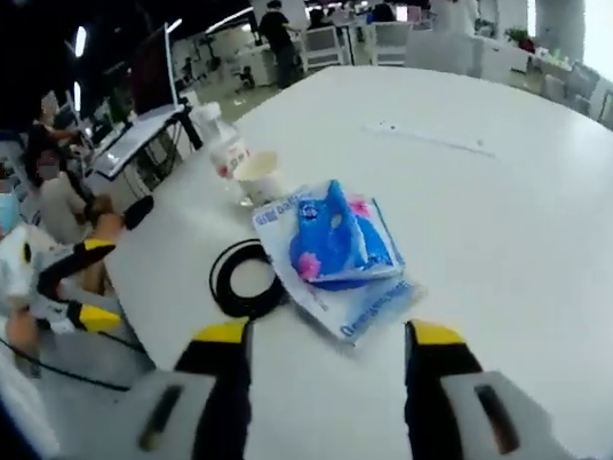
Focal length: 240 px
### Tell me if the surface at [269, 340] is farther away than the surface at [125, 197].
No

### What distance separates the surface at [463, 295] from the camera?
21.4 cm

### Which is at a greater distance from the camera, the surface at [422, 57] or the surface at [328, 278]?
The surface at [422, 57]

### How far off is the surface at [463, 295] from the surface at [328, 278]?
15.1 cm

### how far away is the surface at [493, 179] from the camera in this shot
30.1 cm

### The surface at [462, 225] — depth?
26.9 cm

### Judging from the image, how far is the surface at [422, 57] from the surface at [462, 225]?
119.8 cm

